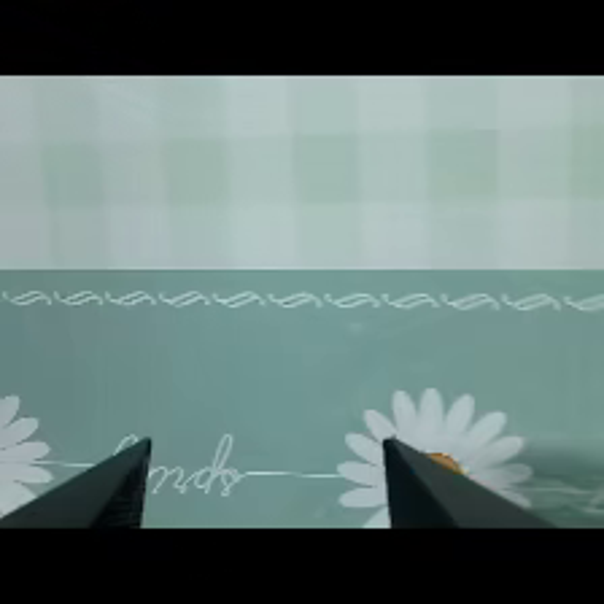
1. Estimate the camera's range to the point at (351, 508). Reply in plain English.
It's about 41.2 cm away.
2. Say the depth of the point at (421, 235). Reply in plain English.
38.0 cm from the camera.
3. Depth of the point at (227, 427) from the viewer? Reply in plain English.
Somewhere near 41.2 cm.
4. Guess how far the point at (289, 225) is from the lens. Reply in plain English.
38.8 cm, roughly.
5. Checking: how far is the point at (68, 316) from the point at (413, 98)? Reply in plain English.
About 25.9 cm apart.
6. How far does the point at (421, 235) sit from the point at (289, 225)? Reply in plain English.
8.2 cm
